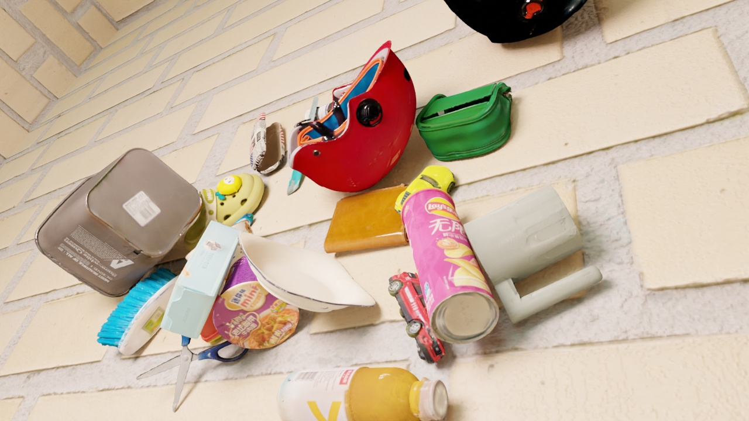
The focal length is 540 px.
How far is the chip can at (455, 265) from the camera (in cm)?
61.0
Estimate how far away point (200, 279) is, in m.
0.703
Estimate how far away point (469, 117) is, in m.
0.763
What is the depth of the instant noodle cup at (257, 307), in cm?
74.5
